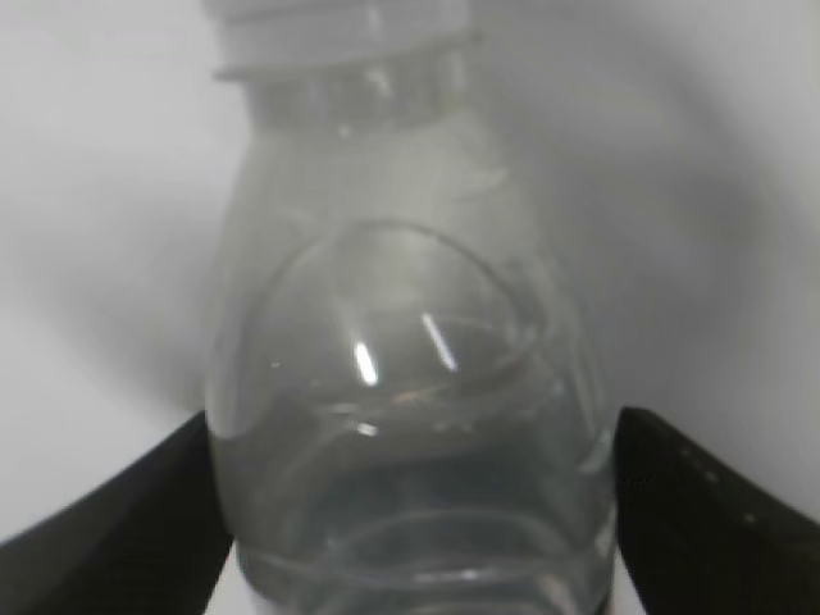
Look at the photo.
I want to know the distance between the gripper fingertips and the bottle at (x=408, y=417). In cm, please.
1.1 cm away.

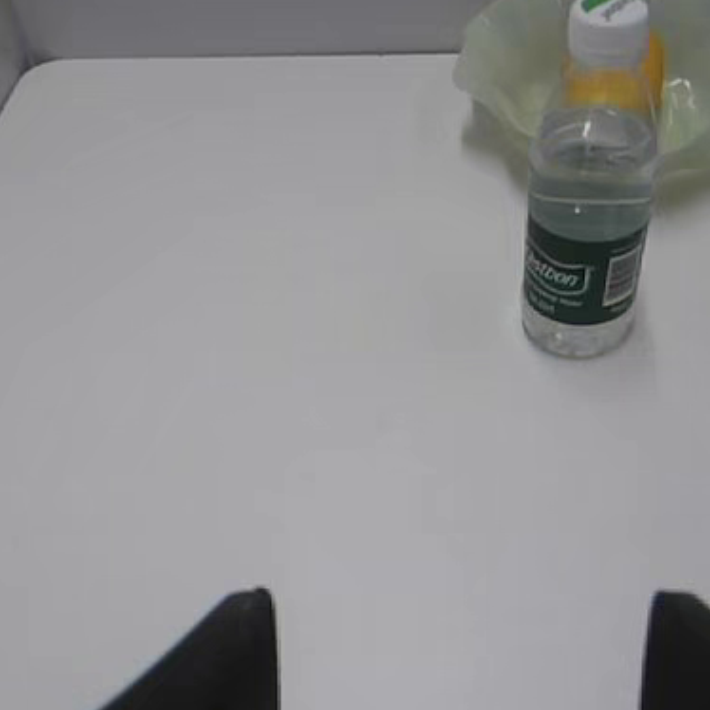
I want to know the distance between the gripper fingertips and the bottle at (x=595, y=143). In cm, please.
32.5 cm away.

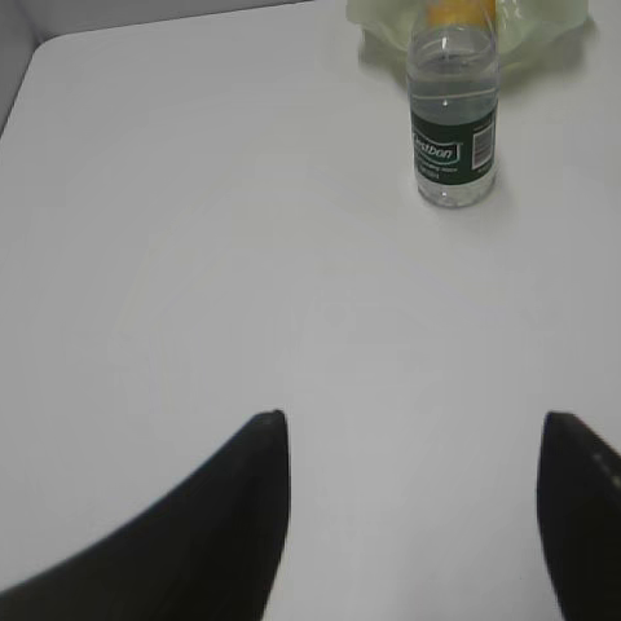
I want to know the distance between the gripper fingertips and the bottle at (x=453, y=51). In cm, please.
31.5 cm away.

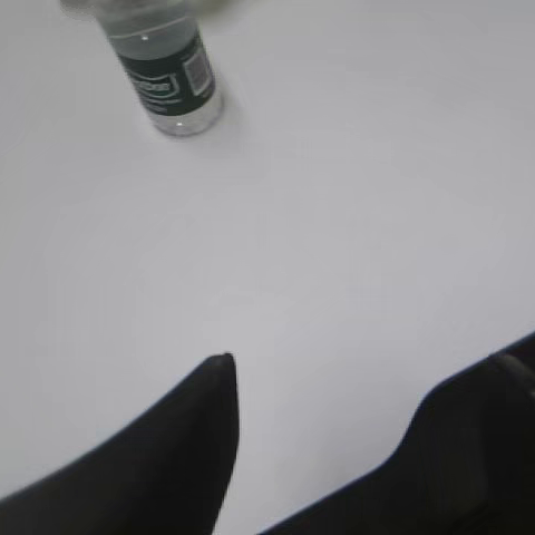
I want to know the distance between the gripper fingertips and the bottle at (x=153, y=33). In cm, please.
30.6 cm away.

